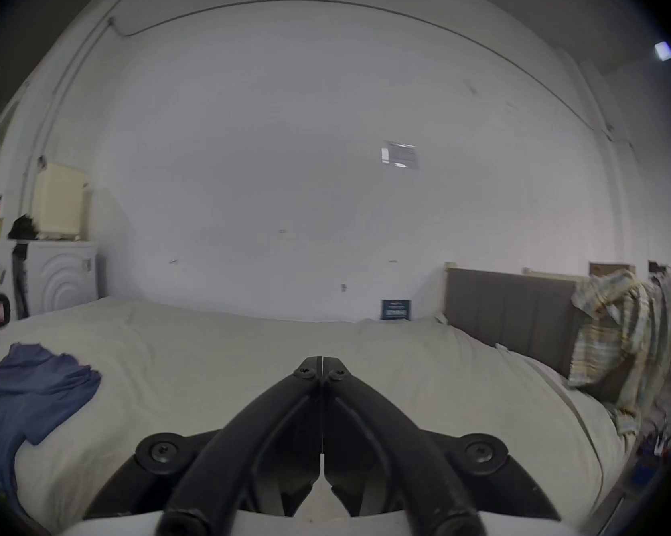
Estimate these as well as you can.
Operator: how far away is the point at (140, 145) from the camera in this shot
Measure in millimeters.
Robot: Approx. 1004 mm
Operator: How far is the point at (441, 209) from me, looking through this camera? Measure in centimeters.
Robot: Approx. 126.5 cm
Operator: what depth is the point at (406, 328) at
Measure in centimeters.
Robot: Approx. 107.4 cm
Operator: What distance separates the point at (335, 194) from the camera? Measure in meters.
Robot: Approx. 1.185 m
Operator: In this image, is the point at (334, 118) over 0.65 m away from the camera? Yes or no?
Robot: Yes
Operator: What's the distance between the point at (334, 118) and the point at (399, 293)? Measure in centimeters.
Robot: Approx. 108.6 cm
